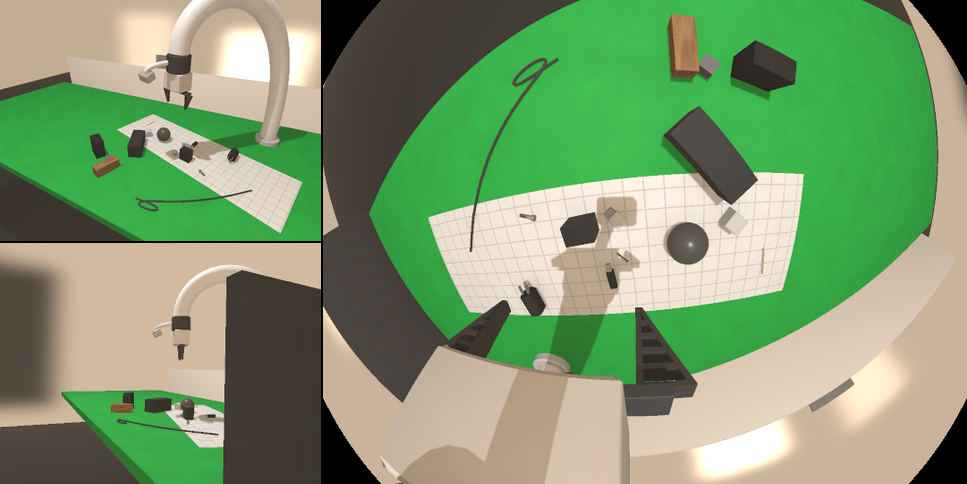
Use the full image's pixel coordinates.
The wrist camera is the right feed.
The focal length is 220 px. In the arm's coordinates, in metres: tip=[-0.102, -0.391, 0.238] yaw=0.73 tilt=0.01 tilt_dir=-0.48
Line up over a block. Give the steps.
Block: pixel (579, 229)
Spot straight below the gripper: (607, 205)
Error right in the image ≈ -0.030 m
Error up in the image ≈ -0.019 m
Image right, in the arm's axes = (cos(yaw), sin(yaw)) = (cos(0.73), sin(0.73)) = (0.745, 0.667)
Image up, in the arm's axes = (-sin(yaw), cos(yaw)) = (-0.667, 0.745)
Move = error right × image right + error up × image up = -0.030 × (0.745, 0.667) + (-0.019) × (-0.667, 0.745) = (-0.010, -0.034) m
Goal = tip + move = (-0.102, -0.391) + (-0.010, -0.034) = (-0.112, -0.425) m
Length of the move = √((-0.010)² + (-0.034)²) = 0.035 m
Already lined up (within 0.02 m)? 0.035 ≥ 0.02, so no
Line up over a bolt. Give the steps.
Bolt: pixel (529, 217)
Spot straight below the gripper: (607, 205)
Error right in the image ≈ -0.116 m
Error up in the image ≈ -0.013 m
Image right, in the arm's axes = (cos(yaw), sin(yaw)) = (cos(0.73), sin(0.73)) = (0.745, 0.667)
Image up, in the arm's axes = (-sin(yaw), cos(yaw)) = (-0.667, 0.745)
Move = error right × image right + error up × image up = -0.116 × (0.745, 0.667) + (-0.013) × (-0.667, 0.745) = (-0.078, -0.087) m
Goal = tip + move = (-0.102, -0.391) + (-0.078, -0.087) = (-0.180, -0.478) m
Length of the move = √((-0.078)² + (-0.087)²) = 0.117 m
Already lined up (within 0.02 m)? 0.117 ≥ 0.02, so no
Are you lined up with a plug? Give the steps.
Plug: pixel (615, 218)
Spot straight below the gripper: (607, 205)
Error right in the image ≈ 0.011 m
Error up in the image ≈ -0.016 m
Image right, in the arm's axes = (cos(yaw), sin(yaw)) = (cos(0.73), sin(0.73)) = (0.745, 0.667)
Image up, in the arm's axes = (-sin(yaw), cos(yaw)) = (-0.667, 0.745)
Move = error right × image right + error up × image up = 0.011 × (0.745, 0.667) + (-0.016) × (-0.667, 0.745) = (0.019, -0.005) m
Goal = tip + move = (-0.102, -0.391) + (0.019, -0.005) = (-0.083, -0.396) m
Length of the move = √(0.019² + (-0.005)²) = 0.01965 m
Lined up (within 0.02 m)? 0.01965 < 0.02, so yes
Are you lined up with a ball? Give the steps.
Ball: pixel (687, 243)
Spot straight below the gripper: (607, 205)
Error right in the image ≈ 0.101 m
Error up in the image ≈ -0.033 m
Image right, in the arm's axes = (cos(yaw), sin(yaw)) = (cos(0.73), sin(0.73)) = (0.745, 0.667)
Image up, in the arm's axes = (-sin(yaw), cos(yaw)) = (-0.667, 0.745)
Move = error right × image right + error up × image up = 0.101 × (0.745, 0.667) + (-0.033) × (-0.667, 0.745) = (0.097, 0.043) m
Goal = tip + move = (-0.102, -0.391) + (0.097, 0.043) = (-0.005, -0.348) m
Length of the move = √(0.097² + 0.043²) = 0.106 m
Lined up (within 0.02 m)? 0.106 ≥ 0.02, so no
